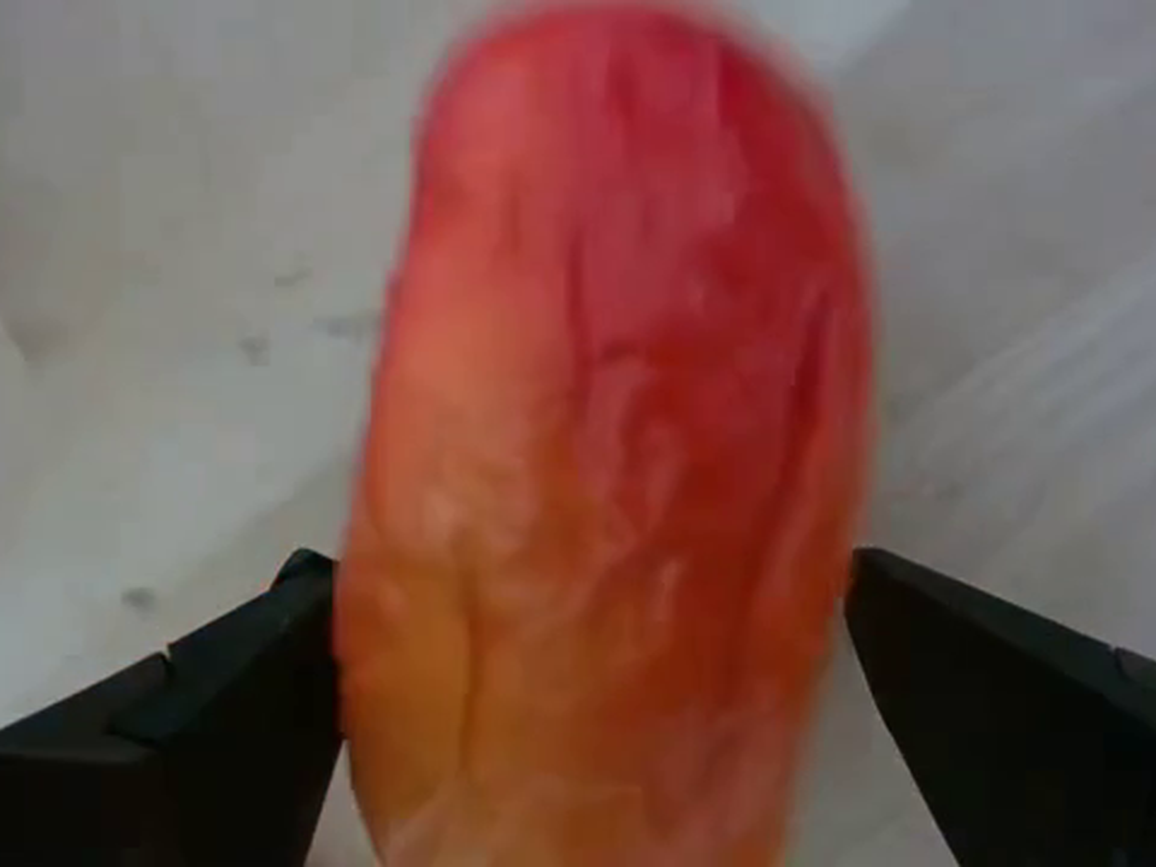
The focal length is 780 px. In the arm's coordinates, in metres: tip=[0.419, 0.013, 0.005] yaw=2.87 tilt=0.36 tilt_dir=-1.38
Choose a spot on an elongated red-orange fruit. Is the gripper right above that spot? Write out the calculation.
Elongated red-orange fruit: at (591, 586)
Going straight down, the gripper lands at: (603, 577)
Offset right in the image: about 0.002 m
Offset up in the image: about 0.008 m
Image right, in the arm's axes = (cos(yaw), sin(yaw)) = (cos(2.87), sin(2.87)) = (-0.963, 0.268)
Image up, in the arm's axes = (-sin(yaw), cos(yaw)) = (-0.268, -0.963)
Move = offset right * image right + offset up * image up = 0.002 * (-0.963, 0.268) + 0.008 * (-0.268, -0.963) = (-0.004, -0.007) m
Goal = tip + move = (0.419, 0.013) + (-0.004, -0.007) = (0.415, 0.006) m
Distance to move = sqrt((-0.004)^2 + (-0.007)^2) = 0.008 m
Lined up (within 0.02 m)? 0.008 < 0.02, so yes
